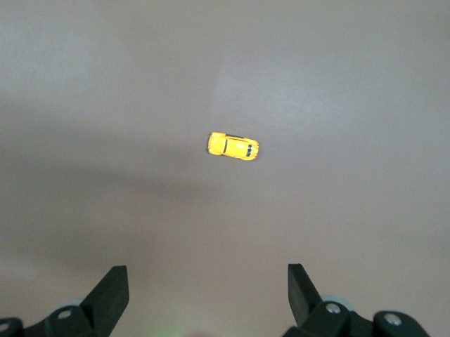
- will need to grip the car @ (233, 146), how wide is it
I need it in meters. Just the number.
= 0.041
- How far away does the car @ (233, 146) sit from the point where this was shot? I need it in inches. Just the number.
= 21.6
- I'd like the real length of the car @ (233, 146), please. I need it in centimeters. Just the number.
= 10.6
